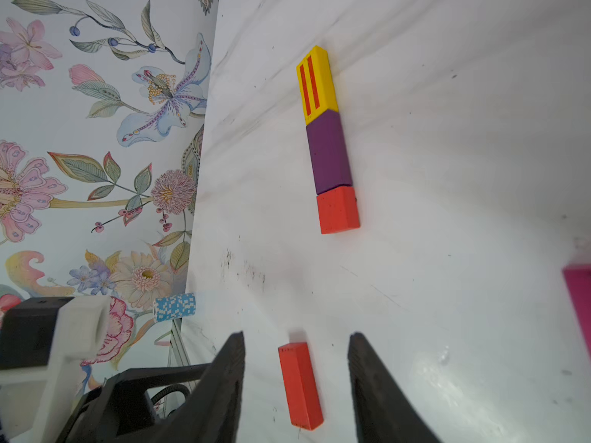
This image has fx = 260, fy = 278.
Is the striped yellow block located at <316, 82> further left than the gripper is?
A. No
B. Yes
A
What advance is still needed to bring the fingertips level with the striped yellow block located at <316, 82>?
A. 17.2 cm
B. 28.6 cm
A
